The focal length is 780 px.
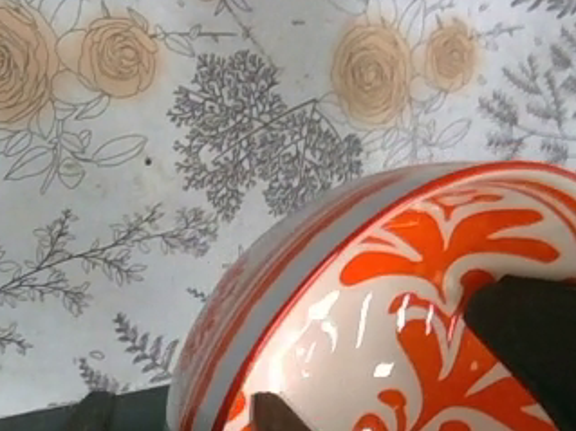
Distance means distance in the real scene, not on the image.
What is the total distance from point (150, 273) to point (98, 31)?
0.270ft

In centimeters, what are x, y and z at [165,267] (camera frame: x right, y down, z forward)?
(-4.4, 1.9, 27.1)

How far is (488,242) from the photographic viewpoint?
17.7 centimetres

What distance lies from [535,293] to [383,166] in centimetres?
14.8

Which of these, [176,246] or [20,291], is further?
[176,246]

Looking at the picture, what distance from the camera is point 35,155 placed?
0.244 meters

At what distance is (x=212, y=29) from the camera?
277 mm

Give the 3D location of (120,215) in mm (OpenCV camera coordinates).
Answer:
(-57, 0, 261)

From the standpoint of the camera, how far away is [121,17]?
0.849 ft

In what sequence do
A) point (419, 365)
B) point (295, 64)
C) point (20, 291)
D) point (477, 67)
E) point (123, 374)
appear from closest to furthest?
point (419, 365)
point (20, 291)
point (123, 374)
point (295, 64)
point (477, 67)

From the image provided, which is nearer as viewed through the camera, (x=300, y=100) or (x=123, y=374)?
(x=123, y=374)

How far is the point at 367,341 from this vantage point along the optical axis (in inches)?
7.37

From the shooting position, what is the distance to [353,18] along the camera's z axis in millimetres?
311

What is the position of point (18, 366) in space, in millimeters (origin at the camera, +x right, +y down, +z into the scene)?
(-88, 49, 243)

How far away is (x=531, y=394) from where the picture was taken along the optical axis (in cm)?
18.7

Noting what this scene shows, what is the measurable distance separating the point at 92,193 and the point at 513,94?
0.199m

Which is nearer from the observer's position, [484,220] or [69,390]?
[484,220]

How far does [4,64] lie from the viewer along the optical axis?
0.781ft

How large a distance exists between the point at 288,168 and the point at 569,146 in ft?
0.515

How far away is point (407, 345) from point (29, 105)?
0.139m

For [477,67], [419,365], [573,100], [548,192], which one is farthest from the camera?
[573,100]

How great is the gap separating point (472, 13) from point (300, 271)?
24.8cm

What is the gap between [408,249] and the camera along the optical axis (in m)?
0.181
